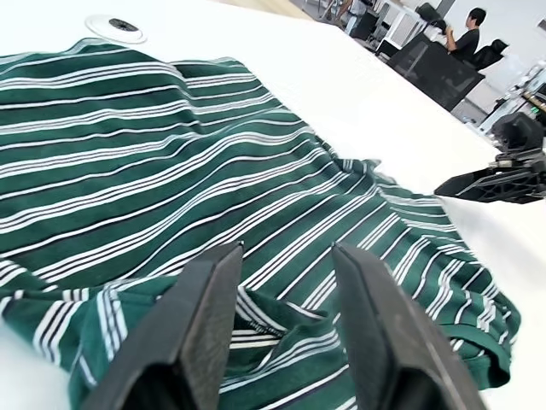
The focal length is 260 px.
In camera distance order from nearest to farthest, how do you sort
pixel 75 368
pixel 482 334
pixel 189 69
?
pixel 75 368 < pixel 482 334 < pixel 189 69

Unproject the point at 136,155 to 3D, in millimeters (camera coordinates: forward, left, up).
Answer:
(185, 102, 48)

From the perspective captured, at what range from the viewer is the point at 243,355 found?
0.135m

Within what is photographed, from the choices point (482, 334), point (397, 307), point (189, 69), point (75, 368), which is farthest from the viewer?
point (189, 69)

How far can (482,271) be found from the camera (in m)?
0.263

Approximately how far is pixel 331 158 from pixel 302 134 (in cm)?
4.3

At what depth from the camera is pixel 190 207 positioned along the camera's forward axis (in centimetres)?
17.5

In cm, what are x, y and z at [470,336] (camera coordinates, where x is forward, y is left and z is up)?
(19.4, -14.4, -8.5)

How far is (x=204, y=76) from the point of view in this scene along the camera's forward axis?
0.286 m

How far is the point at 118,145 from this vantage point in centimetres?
18.4

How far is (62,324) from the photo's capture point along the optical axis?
0.363 feet

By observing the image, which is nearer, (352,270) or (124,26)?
(352,270)

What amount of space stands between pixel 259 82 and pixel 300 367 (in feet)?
1.068

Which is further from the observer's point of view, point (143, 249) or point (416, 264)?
point (416, 264)

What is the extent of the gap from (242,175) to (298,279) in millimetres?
95

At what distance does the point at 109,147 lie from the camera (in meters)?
0.180

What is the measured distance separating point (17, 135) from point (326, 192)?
0.758 feet

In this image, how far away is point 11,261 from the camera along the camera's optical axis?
0.386ft

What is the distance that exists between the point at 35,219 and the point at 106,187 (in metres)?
0.039

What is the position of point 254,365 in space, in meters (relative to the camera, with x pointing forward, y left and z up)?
(0.135, 0.013, -0.074)

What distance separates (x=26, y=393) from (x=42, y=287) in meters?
0.043

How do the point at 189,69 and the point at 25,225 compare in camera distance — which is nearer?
the point at 25,225

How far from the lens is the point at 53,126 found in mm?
170
